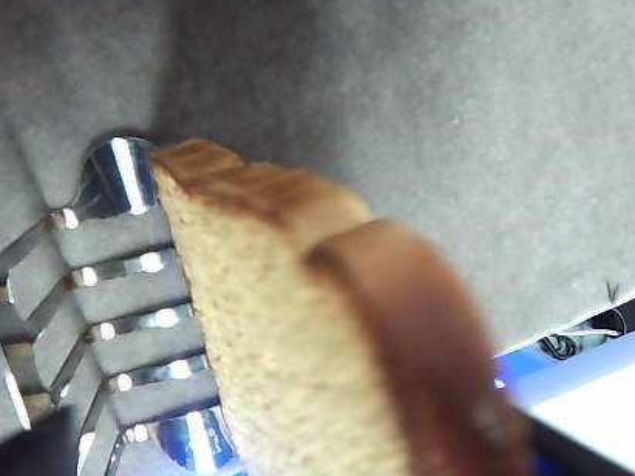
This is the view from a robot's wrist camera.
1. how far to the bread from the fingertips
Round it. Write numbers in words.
three centimetres
